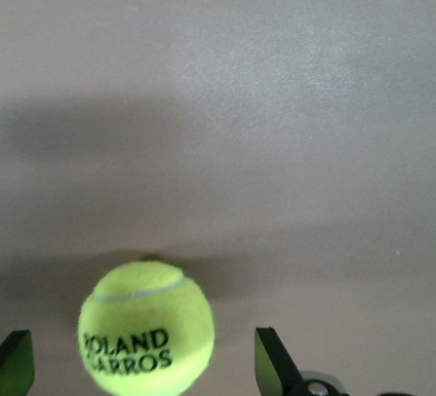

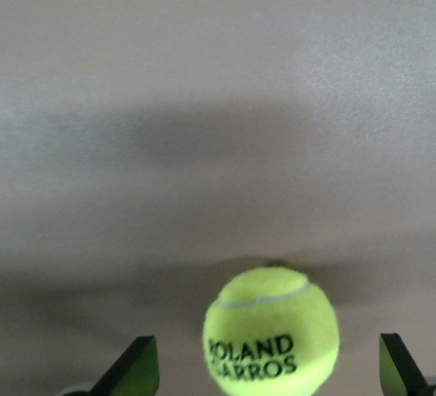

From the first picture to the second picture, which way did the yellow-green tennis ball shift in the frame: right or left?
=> right
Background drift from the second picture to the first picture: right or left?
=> left
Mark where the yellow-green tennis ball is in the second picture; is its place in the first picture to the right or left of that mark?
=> left
